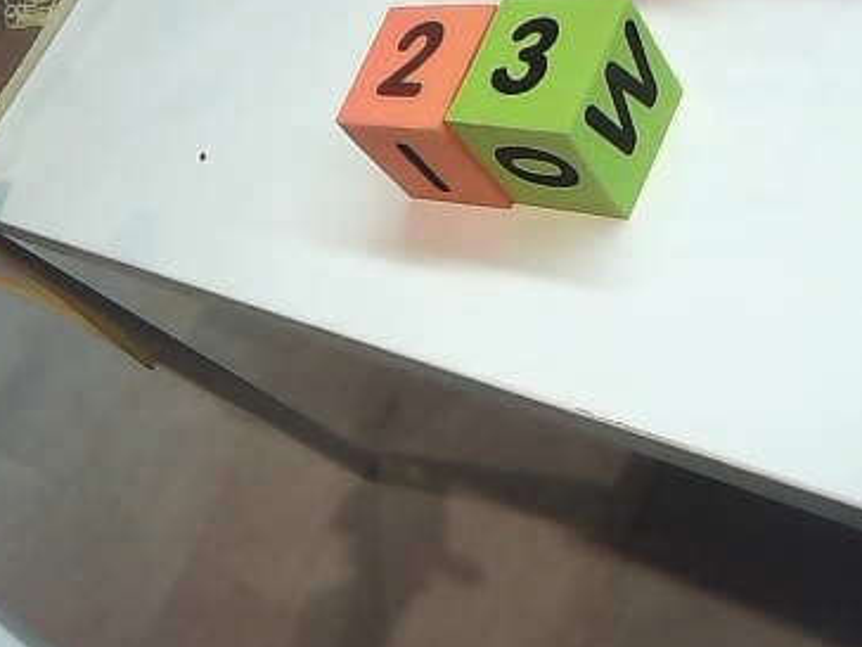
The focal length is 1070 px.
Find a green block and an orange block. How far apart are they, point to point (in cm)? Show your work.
Green block: at (564, 105), depth ≈ 32.6 cm
Orange block: at (422, 55), depth ≈ 37.0 cm
Difference in the image plane ≈ 5.3 cm
Depth difference = 37.0 - 32.6 = 4.4 cm
Straight-line distance = √(difference in the image plane² + depth difference²) = √(5.3² + 4.4²) = 6.9 cm
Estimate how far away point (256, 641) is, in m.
1.36
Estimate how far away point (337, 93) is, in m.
0.47
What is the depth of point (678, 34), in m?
0.38
